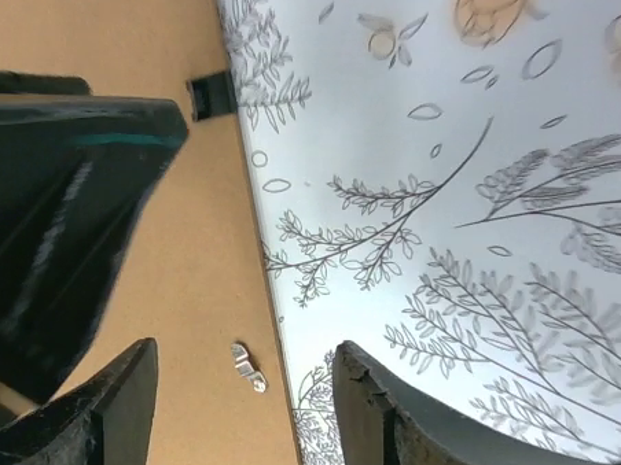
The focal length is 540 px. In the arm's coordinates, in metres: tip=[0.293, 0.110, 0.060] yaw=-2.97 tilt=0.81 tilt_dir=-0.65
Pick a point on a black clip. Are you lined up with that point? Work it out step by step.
Black clip: at (215, 99)
Spot straight below the gripper: (329, 300)
Gap right in the picture ~ -0.046 m
Gap up in the picture ~ 0.068 m
Picture right, in the arm's axes = (cos(yaw), sin(yaw)) = (cos(-2.97), sin(-2.97)) = (-0.985, -0.171)
Picture up, in the arm's axes = (-sin(yaw), cos(yaw)) = (0.171, -0.985)
Move = gap right * picture right + gap up * picture up = -0.046 * (-0.985, -0.171) + 0.068 * (0.171, -0.985) = (0.057, -0.059) m
Target = tip + move = (0.293, 0.110) + (0.057, -0.059) = (0.350, 0.051) m
Distance to move = sqrt(0.057**2 + (-0.059)**2) = 0.082 m
Lined up (within 0.02 m)? 0.082 >= 0.02, so no
